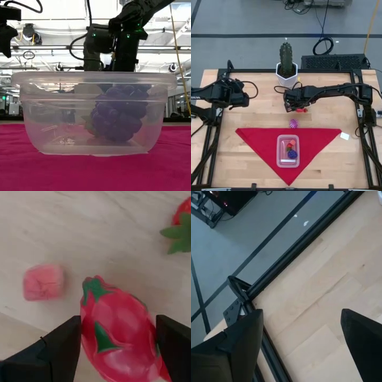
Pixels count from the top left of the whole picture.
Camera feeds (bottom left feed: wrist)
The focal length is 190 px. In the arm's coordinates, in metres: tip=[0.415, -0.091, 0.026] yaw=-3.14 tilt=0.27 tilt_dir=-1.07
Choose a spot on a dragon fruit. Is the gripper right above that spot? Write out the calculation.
Dragon fruit: at (87, 330)
Spot straight below the gripper: (118, 322)
Gap right in the image ≈ -0.016 m
Gap up in the image ≈ -0.002 m
Image right, in the arm's axes = (cos(yaw), sin(yaw)) = (cos(-3.14), sin(-3.14)) = (-1.000, -0.002)
Image up, in the arm's axes = (-sin(yaw), cos(yaw)) = (0.002, -1.000)
Move = gap right × image right + gap up × image up = -0.016 × (-1.000, -0.002) + (-0.002) × (0.002, -1.000) = (0.016, 0.002) m
Target = tip + move = (0.415, -0.091) + (0.016, 0.002) = (0.431, -0.089) m
Distance to move = √(0.016² + 0.002²) = 0.016 m
Lined up (within 0.02 m)? 0.016 < 0.02, so yes
